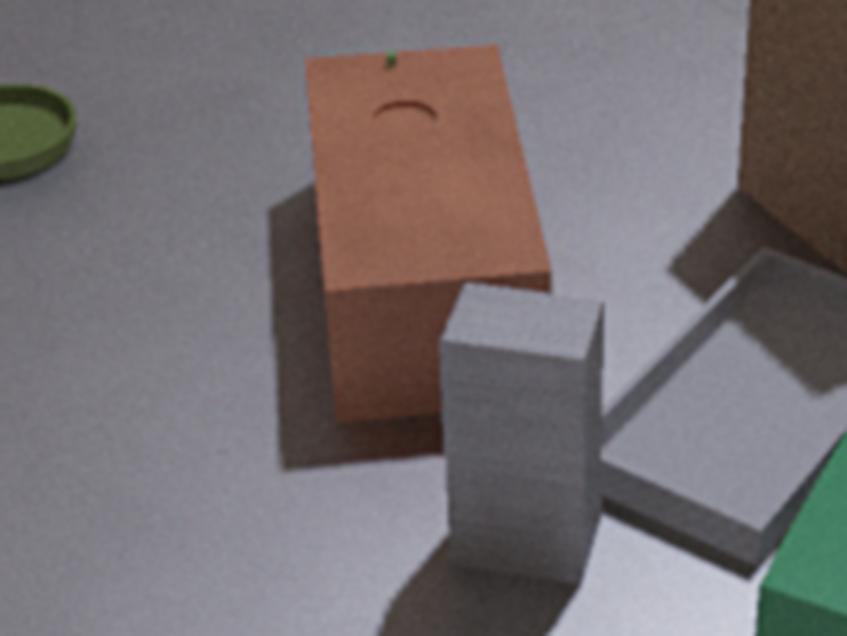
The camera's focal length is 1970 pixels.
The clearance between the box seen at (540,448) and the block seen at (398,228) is 2.2 inches.
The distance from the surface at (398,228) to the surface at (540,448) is 5.7 inches.
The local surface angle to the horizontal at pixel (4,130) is 0 deg.
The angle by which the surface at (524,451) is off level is 90 deg.
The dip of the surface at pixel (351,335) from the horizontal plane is 90 deg.
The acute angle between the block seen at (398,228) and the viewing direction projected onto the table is 3 deg.
